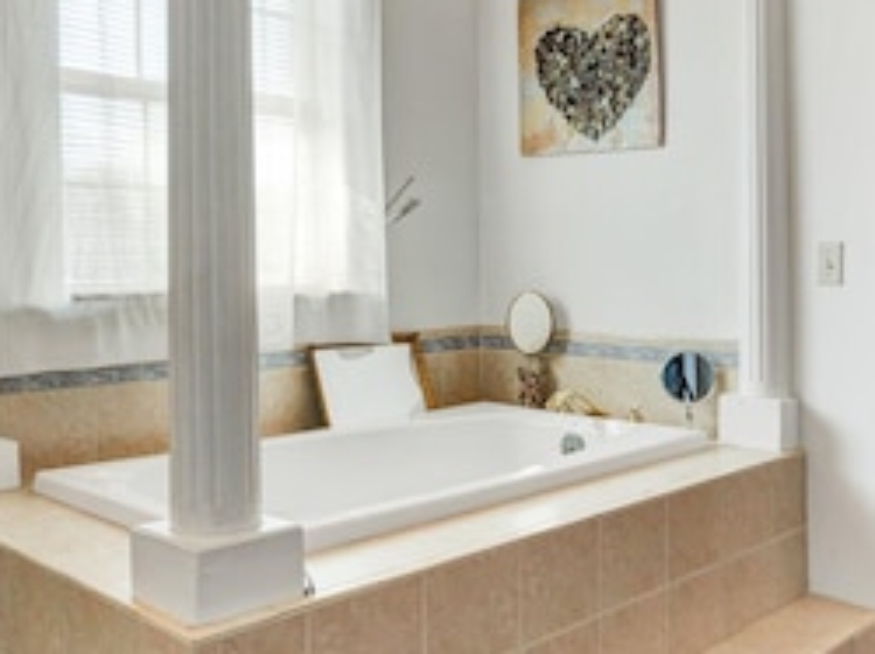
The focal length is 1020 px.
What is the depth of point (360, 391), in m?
3.138
